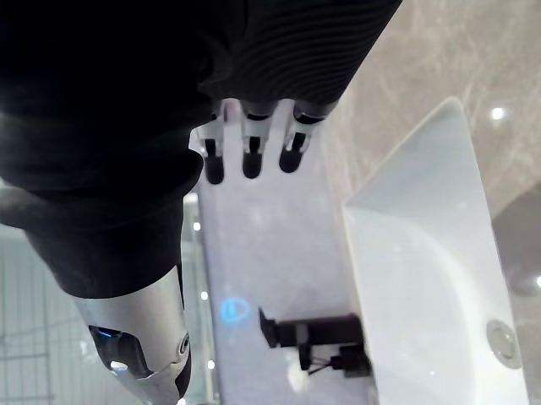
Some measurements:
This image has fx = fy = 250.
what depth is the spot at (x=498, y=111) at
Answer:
About 10.8 centimetres
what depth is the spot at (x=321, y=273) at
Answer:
About 56.5 centimetres
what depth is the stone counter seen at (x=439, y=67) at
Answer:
About 14.4 centimetres
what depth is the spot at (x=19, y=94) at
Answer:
About 3.8 centimetres
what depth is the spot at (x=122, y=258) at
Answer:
About 6.2 centimetres
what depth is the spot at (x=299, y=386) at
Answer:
About 53.6 centimetres
